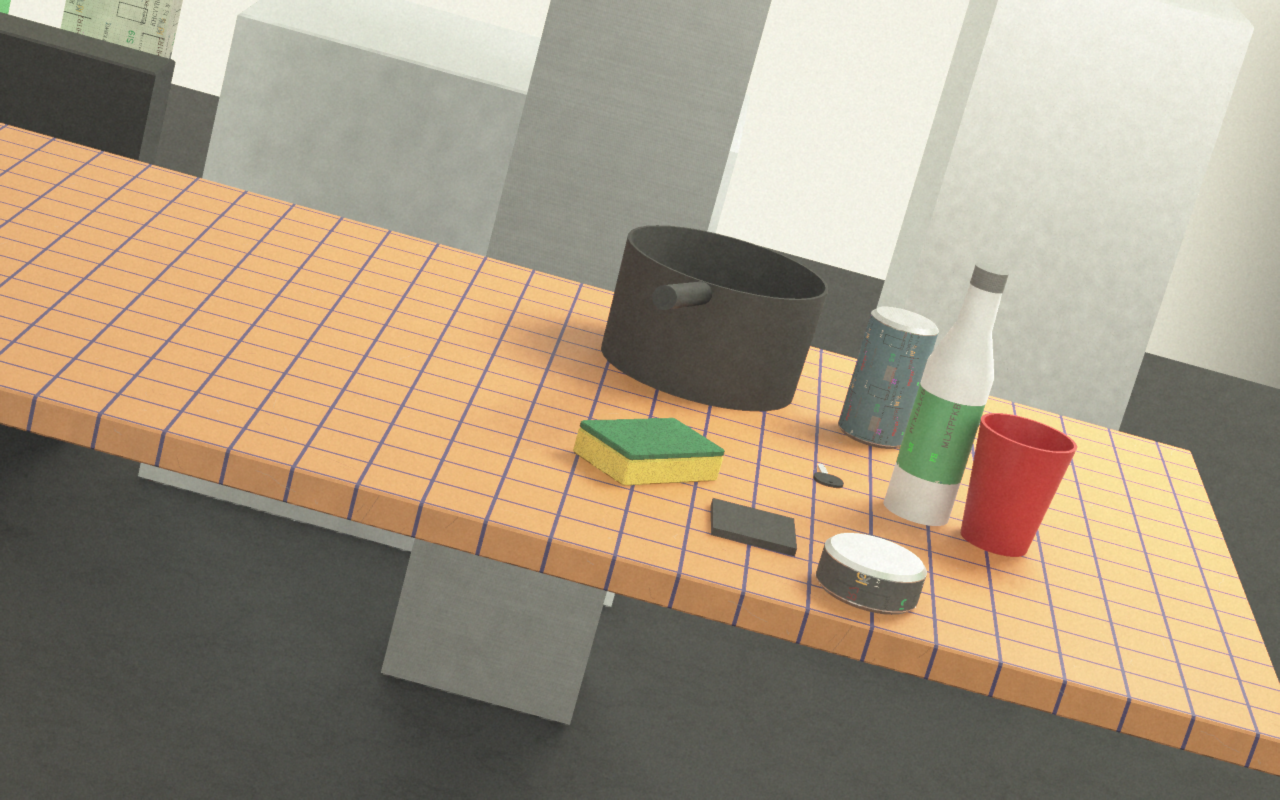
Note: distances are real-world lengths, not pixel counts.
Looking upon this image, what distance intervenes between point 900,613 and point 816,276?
0.562m

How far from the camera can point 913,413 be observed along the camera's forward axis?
230.7cm

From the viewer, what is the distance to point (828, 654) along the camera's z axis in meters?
4.379

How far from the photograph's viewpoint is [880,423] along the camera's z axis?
2477 millimetres

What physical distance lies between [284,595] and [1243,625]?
6.739 feet

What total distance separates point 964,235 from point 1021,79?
0.865 ft

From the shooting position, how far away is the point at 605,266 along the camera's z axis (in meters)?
3.651

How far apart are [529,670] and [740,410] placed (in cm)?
142.7

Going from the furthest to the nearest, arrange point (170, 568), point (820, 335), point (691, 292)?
point (820, 335) > point (170, 568) > point (691, 292)

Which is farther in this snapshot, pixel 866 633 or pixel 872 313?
pixel 872 313

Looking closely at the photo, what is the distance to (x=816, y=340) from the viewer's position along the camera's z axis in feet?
20.239

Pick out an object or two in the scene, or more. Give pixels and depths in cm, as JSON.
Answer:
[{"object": "cup", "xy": [1013, 482], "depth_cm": 226.2}, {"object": "bottle", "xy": [948, 408], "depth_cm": 228.1}]

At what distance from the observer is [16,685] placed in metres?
3.536

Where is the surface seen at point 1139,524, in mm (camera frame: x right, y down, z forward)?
(469, 117, 2476)

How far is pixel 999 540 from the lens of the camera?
2285 millimetres

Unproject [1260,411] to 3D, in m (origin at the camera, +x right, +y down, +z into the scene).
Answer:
(1.559, 0.029, 6.618)

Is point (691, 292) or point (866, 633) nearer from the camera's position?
point (866, 633)

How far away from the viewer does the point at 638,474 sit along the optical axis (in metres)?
2.211
